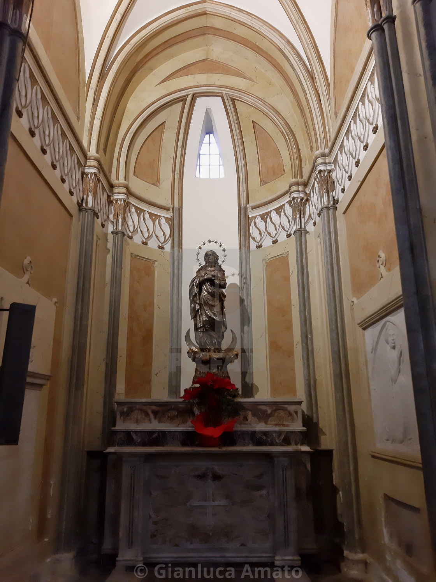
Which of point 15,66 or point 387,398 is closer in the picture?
point 15,66

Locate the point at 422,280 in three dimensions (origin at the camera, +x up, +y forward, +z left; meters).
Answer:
(0.08, 3.19, -1.43)

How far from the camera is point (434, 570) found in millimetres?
3078

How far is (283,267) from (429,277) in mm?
4411

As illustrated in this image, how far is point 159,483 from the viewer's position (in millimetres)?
5277

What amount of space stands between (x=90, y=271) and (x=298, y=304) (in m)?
3.15

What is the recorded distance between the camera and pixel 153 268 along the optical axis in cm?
786

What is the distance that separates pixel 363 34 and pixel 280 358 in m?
4.53

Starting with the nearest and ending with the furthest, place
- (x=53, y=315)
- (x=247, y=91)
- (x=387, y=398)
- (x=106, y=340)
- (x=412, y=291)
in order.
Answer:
(x=412, y=291) → (x=387, y=398) → (x=53, y=315) → (x=106, y=340) → (x=247, y=91)

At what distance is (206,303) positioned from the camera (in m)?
7.01

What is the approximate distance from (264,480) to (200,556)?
1.07m

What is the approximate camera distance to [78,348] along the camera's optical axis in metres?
5.80

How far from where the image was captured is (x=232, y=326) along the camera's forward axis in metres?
7.73

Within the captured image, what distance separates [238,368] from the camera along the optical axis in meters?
7.44

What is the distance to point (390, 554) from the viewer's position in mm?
4246

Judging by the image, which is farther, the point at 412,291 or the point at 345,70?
the point at 345,70

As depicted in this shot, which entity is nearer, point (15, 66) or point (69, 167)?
point (15, 66)

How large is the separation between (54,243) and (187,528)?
11.8 feet

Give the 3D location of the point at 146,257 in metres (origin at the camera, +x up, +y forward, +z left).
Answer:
(0.56, 7.78, 1.22)

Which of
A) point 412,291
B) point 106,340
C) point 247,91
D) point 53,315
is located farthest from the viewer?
point 247,91

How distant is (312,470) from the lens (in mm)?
5918

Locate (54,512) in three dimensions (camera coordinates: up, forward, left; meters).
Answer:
(-2.48, 5.12, 1.84)

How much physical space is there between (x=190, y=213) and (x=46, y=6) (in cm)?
400
